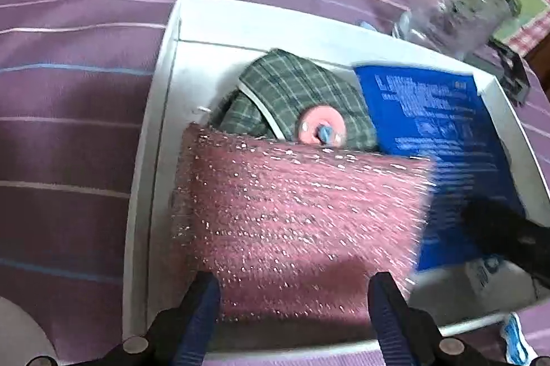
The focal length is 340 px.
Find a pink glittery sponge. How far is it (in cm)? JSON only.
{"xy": [292, 225], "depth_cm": 13.1}
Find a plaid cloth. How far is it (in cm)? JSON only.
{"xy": [289, 83], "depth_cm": 15.8}
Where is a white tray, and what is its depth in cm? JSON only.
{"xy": [211, 38], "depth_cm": 21.4}
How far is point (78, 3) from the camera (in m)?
0.208
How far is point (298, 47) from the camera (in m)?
0.229
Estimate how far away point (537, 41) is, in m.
0.390
